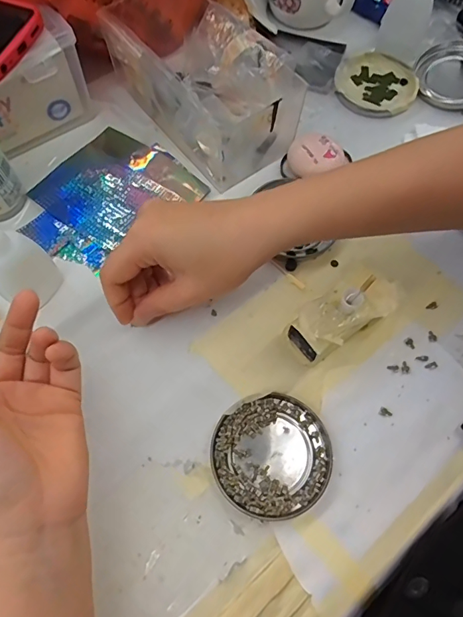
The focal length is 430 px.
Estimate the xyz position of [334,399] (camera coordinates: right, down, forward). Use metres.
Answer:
(0.075, 0.066, 0.313)

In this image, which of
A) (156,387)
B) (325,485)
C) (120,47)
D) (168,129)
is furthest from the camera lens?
(168,129)

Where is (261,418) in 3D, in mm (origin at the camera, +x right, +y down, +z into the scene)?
(21, 77, 302)

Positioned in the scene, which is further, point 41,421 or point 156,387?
point 156,387

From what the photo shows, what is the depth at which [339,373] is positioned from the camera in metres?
0.319

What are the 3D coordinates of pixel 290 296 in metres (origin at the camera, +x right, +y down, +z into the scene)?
(0.047, -0.010, 0.343)

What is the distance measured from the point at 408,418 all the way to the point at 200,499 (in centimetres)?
15.7

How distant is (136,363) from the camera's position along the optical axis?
0.321 m

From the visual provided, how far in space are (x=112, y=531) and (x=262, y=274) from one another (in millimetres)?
213

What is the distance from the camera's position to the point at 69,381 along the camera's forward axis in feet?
0.873

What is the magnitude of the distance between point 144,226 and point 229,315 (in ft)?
0.342

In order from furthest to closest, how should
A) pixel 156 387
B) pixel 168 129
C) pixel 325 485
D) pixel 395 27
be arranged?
pixel 395 27 → pixel 168 129 → pixel 156 387 → pixel 325 485

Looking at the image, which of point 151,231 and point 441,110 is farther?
point 441,110

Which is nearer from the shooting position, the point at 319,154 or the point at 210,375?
the point at 210,375

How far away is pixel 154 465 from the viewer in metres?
0.294

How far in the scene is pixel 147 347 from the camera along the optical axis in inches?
12.85

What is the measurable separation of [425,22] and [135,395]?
18.16 inches

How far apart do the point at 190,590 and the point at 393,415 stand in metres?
0.176

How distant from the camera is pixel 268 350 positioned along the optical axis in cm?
32.4

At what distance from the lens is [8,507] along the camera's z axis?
202 mm

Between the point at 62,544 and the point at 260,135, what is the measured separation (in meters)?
0.315

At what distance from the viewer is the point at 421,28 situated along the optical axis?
1.465ft

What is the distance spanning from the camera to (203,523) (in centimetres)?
28.1
